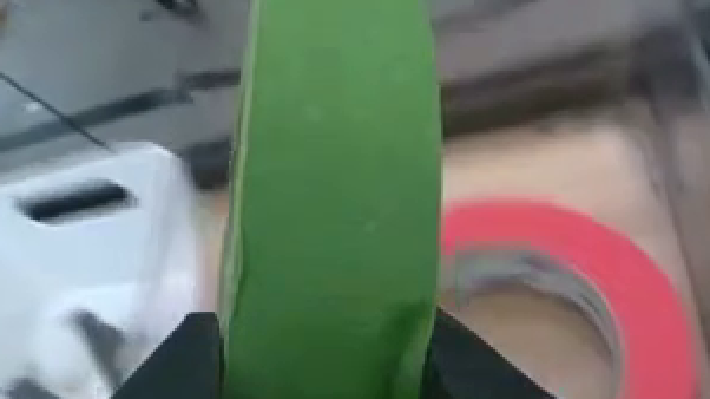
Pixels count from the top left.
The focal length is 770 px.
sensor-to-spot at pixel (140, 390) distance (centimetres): 7.6
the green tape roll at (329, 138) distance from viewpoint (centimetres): 9.6
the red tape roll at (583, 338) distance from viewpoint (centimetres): 26.4
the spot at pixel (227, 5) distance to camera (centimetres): 199.8
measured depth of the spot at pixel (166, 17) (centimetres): 206.0
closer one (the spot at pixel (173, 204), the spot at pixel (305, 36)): spot at pixel (305, 36)
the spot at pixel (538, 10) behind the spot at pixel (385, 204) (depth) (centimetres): 23.7
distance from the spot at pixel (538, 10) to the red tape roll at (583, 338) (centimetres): 14.0
